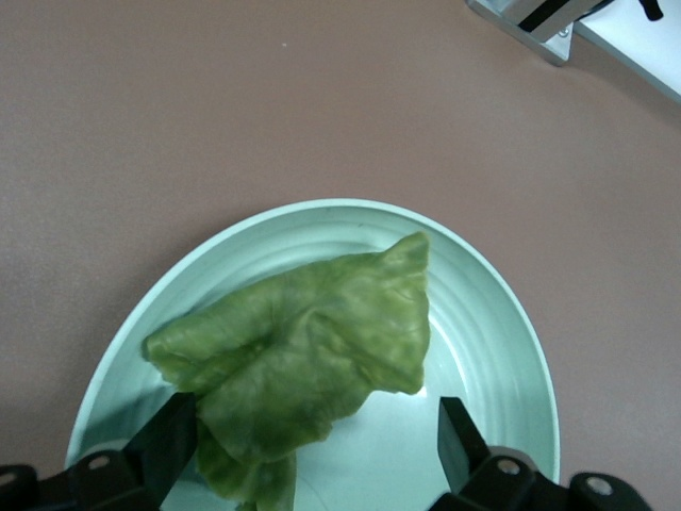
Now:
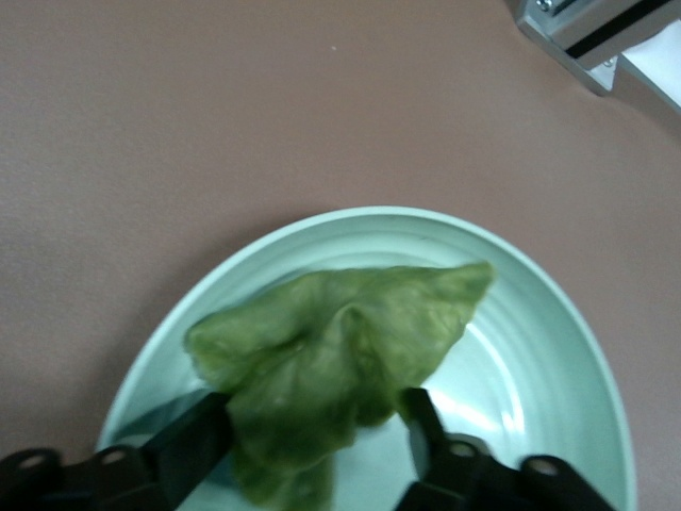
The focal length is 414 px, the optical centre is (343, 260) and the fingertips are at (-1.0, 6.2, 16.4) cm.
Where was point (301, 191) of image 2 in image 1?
[259, 185]
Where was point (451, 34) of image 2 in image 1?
[402, 20]
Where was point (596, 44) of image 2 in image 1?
[546, 16]
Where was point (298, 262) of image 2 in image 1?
[244, 261]
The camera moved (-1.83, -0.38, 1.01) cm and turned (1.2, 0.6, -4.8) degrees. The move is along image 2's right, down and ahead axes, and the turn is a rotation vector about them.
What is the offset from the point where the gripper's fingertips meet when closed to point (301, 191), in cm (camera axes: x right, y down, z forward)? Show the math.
Same point in image 1: (259, 185)
Lens distortion: small
With the camera's turn undone = (259, 185) rotated by (-1.2, -0.6, 4.8) degrees = (261, 187)
Disparity in x = 261 − 301 = -40 px
Pixels from centre = 261 − 343 = -82 px
Depth = (focal length × move right − pixels from centre × move ahead) / disparity = (414 × (-1.83) − (-82) × 1.01) / (-40) = (-757.62 − (-82.82)) / (-40) = -674.8 / (-40) = 16.9 cm
Right of the camera = (x − centre x) × depth / focal length = (301 − 343) × 16.9 / 414 = -1.7 cm
Down from the camera = (y − centre y) × depth / focal length = (191 − 260) × 16.9 / 414 = -2.8 cm
Offset = (right, down, depth) − fingertips = (-1.7, -2.8, 16.9) − (-1.0, 6.2, 16.4) = (-0.7, -9.0, 0.5) cm
Would the fingertips close on that exact spot? no
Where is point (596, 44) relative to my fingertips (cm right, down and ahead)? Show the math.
Same point in image 1: (546, 16)
Lens distortion: small
With the camera's turn undone = (546, 16) rotated by (-1.2, -0.6, 4.8) degrees = (557, 46)
Disparity in x = 557 − 596 = -39 px
Pixels from centre = 557 − 343 = 214 px
Depth = (focal length × move right − pixels from centre × move ahead) / disparity = (414 × (-1.83) − 214 × 1.01) / (-39) = (-757.62 − 216.14) / (-39) = -973.76 / (-39) = 25.0 cm
Right of the camera ≈ 15.4 cm
Down from the camera ≈ -13.2 cm
Offset = (right, down, depth) − fingertips = (15.4, -13.2, 25.0) − (-1.0, 6.2, 16.4) = (16.4, -19.4, 8.6) cm
Would the fingertips close on that exact spot? no
